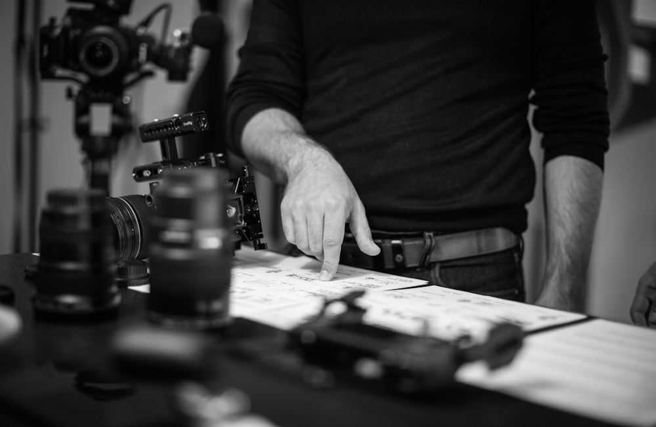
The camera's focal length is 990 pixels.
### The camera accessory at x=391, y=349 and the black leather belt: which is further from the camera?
The black leather belt

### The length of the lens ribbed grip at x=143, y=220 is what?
Approximately 0.3ft

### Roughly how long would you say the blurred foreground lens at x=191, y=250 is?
Approximately 0.5ft

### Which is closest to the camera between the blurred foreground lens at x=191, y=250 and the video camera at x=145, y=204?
The blurred foreground lens

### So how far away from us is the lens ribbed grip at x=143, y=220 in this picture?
Approximately 4.3ft

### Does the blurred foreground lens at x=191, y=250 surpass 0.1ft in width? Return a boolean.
True

